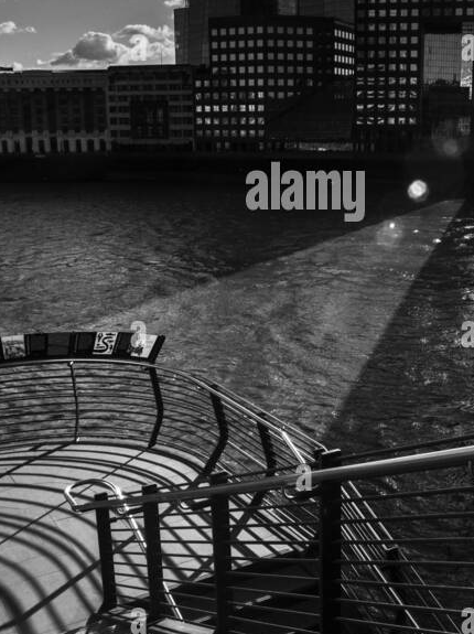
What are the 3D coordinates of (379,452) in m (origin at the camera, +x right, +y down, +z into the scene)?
(0.76, 0.70, 3.98)

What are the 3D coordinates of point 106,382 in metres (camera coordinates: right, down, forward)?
(-2.14, 1.05, 13.03)

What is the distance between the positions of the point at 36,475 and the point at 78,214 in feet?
203

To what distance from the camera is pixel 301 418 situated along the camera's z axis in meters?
20.0

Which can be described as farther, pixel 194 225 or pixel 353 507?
pixel 194 225

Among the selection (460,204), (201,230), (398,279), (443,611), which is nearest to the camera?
(443,611)

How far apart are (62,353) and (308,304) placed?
69.9 ft

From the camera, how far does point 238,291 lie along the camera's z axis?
3600 cm

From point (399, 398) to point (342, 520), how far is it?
17.2m

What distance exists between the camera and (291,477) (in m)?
4.01

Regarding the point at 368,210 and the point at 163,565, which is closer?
the point at 163,565

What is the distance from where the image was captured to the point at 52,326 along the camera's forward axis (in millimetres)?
31704

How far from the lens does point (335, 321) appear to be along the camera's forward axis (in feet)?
97.1

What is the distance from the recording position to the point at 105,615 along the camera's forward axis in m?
6.62

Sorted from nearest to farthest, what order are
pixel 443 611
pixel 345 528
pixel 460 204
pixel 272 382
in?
pixel 443 611
pixel 345 528
pixel 272 382
pixel 460 204

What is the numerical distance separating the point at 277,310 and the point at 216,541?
26915 mm

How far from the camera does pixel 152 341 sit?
12487 mm

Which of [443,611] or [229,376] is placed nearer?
[443,611]

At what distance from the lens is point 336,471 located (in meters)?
3.60

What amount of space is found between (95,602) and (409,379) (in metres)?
16.5

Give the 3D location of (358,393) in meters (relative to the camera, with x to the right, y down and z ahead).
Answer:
(3.55, 2.14, 21.61)

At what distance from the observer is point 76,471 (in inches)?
376

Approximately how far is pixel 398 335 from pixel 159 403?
17943 mm
